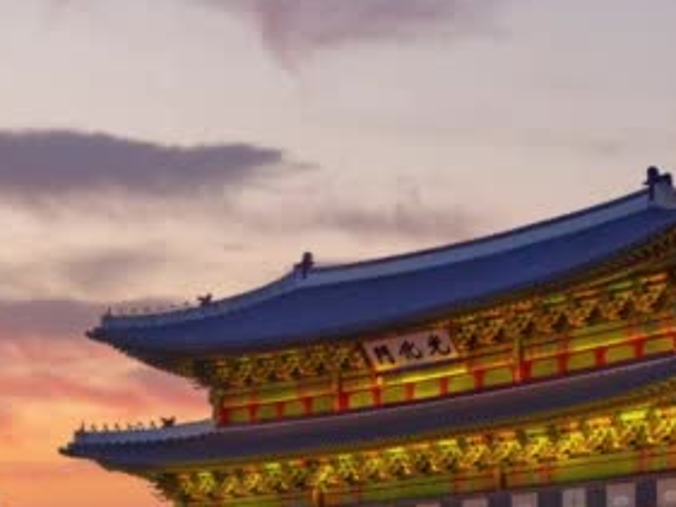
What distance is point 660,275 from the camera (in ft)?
117

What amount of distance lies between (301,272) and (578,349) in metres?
12.3

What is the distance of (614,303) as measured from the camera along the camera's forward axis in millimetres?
36947

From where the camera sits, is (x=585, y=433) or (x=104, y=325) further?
(x=104, y=325)

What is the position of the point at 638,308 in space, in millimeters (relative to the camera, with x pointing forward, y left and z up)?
(36580, -5888, -1084)

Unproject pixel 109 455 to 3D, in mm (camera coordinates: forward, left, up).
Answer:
(45934, 5539, -4907)

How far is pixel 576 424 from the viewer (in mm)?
36625

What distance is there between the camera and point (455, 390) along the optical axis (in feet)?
132

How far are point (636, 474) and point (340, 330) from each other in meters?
8.33

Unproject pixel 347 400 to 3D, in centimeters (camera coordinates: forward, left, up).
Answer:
(4233, -22, -330)

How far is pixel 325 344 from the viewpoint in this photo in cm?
4199

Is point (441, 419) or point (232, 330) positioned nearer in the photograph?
point (441, 419)

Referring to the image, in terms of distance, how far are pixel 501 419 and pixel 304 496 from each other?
692cm

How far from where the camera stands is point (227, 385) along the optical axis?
4498cm

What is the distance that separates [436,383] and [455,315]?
189 centimetres

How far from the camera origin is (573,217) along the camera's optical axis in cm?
4210

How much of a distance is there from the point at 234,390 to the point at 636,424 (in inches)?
482

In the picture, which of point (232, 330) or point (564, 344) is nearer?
point (564, 344)

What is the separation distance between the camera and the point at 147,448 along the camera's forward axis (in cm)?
4567

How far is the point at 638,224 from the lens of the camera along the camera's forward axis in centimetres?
3867

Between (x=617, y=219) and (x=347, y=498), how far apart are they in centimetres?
849
